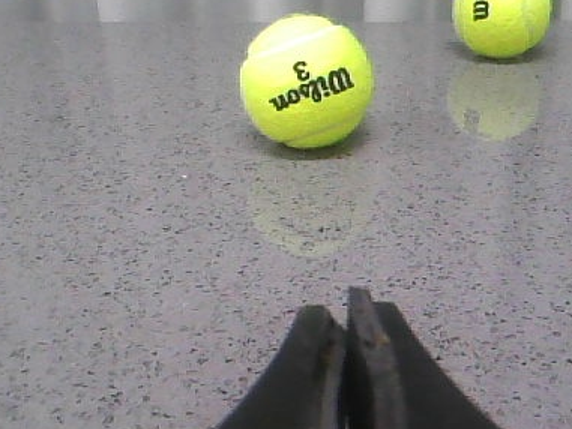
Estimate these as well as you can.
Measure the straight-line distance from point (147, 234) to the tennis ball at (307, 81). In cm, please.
10.5 cm.

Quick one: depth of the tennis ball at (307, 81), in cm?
34.9 cm.

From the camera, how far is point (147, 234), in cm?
31.1 cm.

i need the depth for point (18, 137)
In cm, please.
41.3 cm.

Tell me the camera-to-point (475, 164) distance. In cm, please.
36.2 cm.

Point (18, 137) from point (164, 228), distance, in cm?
14.4 cm.

